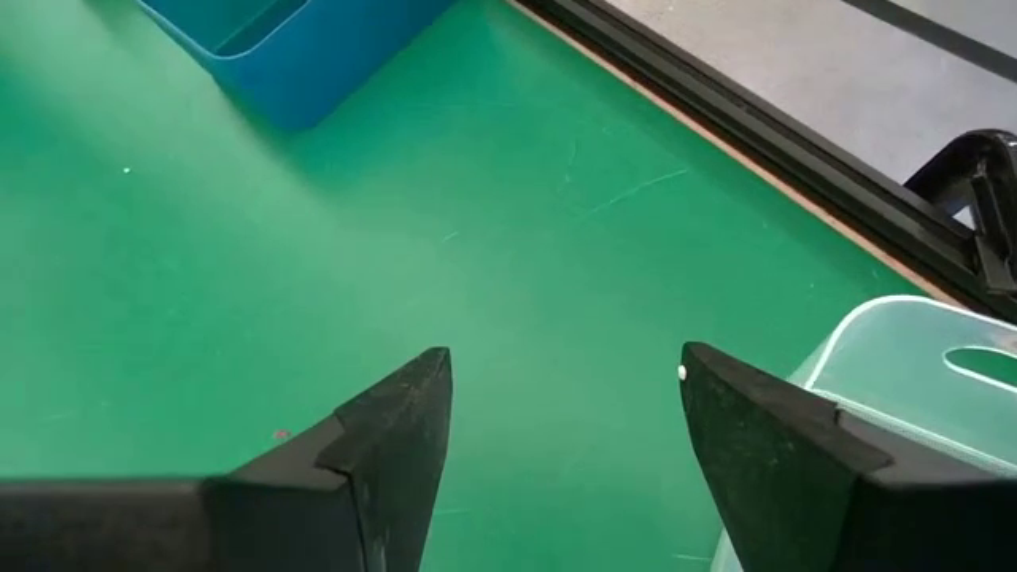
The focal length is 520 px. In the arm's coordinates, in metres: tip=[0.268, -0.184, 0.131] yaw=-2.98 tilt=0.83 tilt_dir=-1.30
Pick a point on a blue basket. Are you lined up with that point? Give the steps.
Blue basket: at (291, 53)
Spot straight below the gripper: (569, 455)
Gap right in the picture ≈ -0.136 m
Gap up in the picture ≈ 0.200 m
Picture right, in the arm's axes = (cos(yaw), sin(yaw)) = (cos(-2.98), sin(-2.98)) = (-0.987, -0.161)
Picture up, in the arm's axes = (-sin(yaw), cos(yaw)) = (0.161, -0.987)
Move = gap right × picture right + gap up × picture up = -0.136 × (-0.987, -0.161) + 0.200 × (0.161, -0.987) = (0.166, -0.176) m
New position = tip + move = (0.268, -0.184) + (0.166, -0.176) = (0.434, -0.360) m
Distance to move = √(0.166² + (-0.176)²) = 0.242 m
Lined up (within 0.02 m)? 0.242 ≥ 0.02, so no
